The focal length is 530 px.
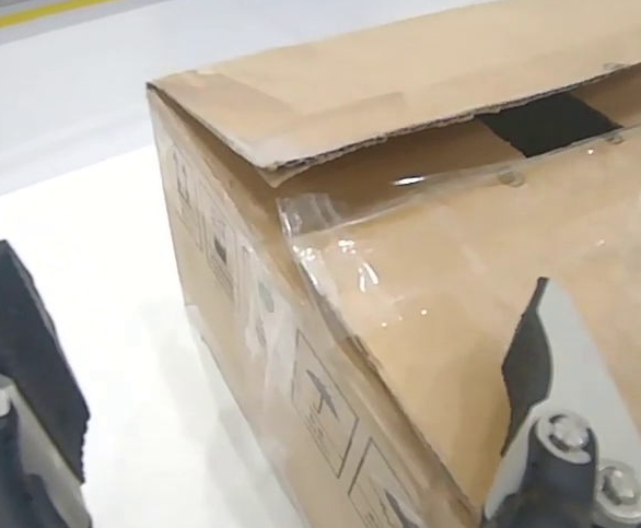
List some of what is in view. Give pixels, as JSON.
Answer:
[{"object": "box", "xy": [554, 266]}]

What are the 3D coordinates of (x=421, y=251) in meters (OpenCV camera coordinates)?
(0.030, -0.004, 0.157)

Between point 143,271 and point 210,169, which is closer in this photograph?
point 210,169

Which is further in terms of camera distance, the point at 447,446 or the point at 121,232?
the point at 121,232

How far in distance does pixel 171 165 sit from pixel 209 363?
0.453 ft

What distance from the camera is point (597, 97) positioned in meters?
0.24

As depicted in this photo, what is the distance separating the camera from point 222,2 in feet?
6.77

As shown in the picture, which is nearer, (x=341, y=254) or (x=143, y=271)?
(x=341, y=254)

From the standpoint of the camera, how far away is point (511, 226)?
16.9cm

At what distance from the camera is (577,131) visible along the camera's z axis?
233mm

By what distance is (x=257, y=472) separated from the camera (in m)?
0.28

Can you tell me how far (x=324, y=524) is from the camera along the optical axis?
215mm

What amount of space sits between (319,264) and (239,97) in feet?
0.26

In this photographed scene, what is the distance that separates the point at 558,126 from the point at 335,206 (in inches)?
5.06

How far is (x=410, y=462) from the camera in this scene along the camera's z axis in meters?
0.13

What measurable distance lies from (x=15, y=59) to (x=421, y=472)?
2011 millimetres

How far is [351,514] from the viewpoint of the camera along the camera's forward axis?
17.9 centimetres

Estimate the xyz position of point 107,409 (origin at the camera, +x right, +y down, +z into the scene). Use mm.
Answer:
(-122, 84, 290)
